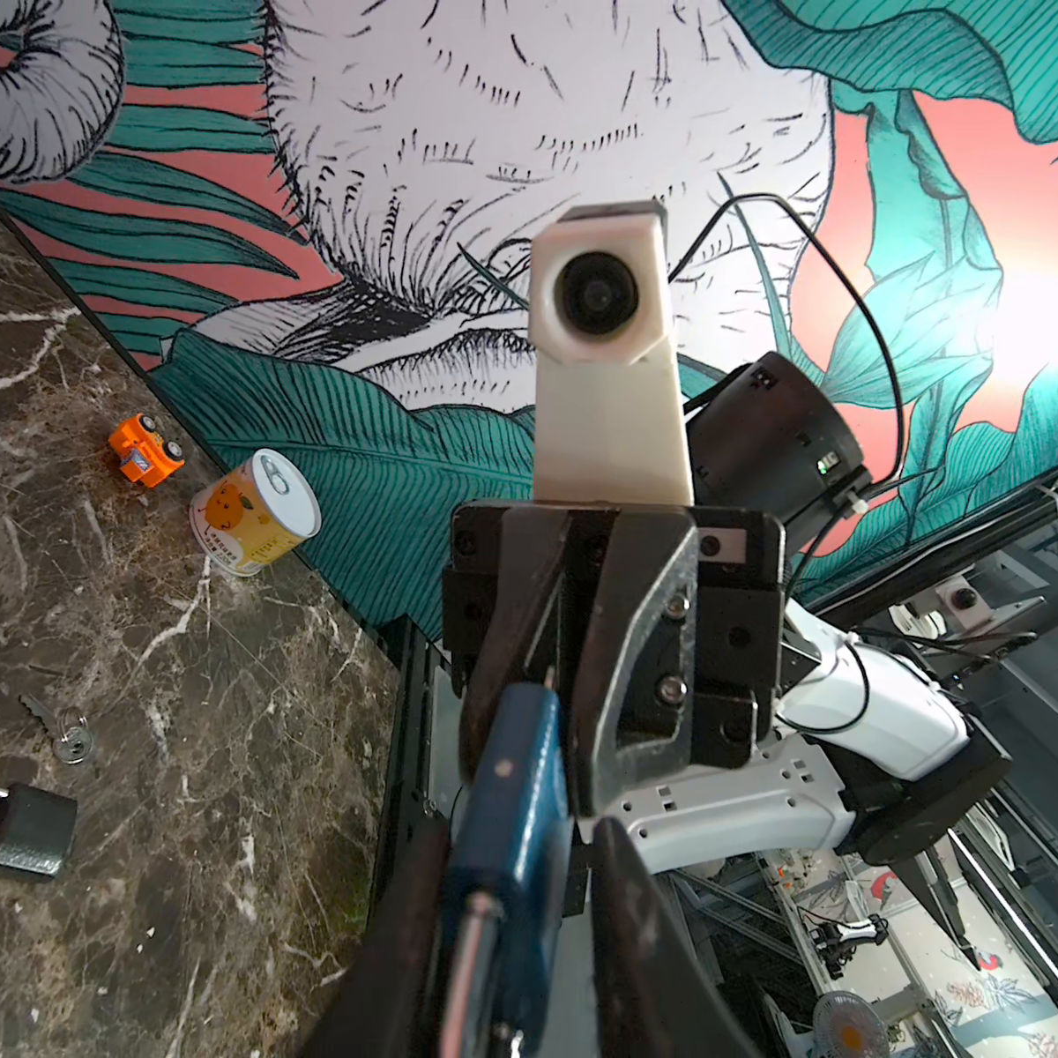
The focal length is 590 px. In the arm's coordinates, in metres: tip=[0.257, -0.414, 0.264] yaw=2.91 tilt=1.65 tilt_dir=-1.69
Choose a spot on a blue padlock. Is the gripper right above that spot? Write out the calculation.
Blue padlock: pixel (516, 796)
Going straight down, the gripper lands at: (510, 853)
Offset right in the picture ~ -0.010 m
Offset up in the picture ~ -0.002 m
Picture right, in the arm's axes = (cos(yaw), sin(yaw)) = (cos(2.91), sin(2.91)) = (-0.973, 0.230)
Picture up, in the arm's axes = (-sin(yaw), cos(yaw)) = (-0.230, -0.973)
Move = offset right * picture right + offset up * picture up = -0.010 * (-0.973, 0.230) + (-0.002) * (-0.230, -0.973) = (0.010, 0.000) m
Target = tip + move = (0.257, -0.414) + (0.010, 0.000) = (0.267, -0.414) m
Distance to move = sqrt(0.010**2 + 0.000**2) = 0.010 m
Lined up (within 0.02 m)? 0.010 < 0.02, so yes
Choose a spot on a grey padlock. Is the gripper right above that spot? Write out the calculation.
Grey padlock: pixel (15, 830)
Going straight down, the gripper lands at: (510, 853)
Offset right in the picture ~ -0.018 m
Offset up in the picture ~ 0.122 m
Picture right, in the arm's axes = (cos(yaw), sin(yaw)) = (cos(2.91), sin(2.91)) = (-0.973, 0.230)
Picture up, in the arm's axes = (-sin(yaw), cos(yaw)) = (-0.230, -0.973)
Move = offset right * picture right + offset up * picture up = -0.018 * (-0.973, 0.230) + 0.122 * (-0.230, -0.973) = (-0.011, -0.123) m
Target = tip + move = (0.257, -0.414) + (-0.011, -0.123) = (0.246, -0.537) m
Distance to move = sqrt((-0.011)**2 + (-0.123)**2) = 0.123 m
Lined up (within 0.02 m)? 0.123 >= 0.02, so no
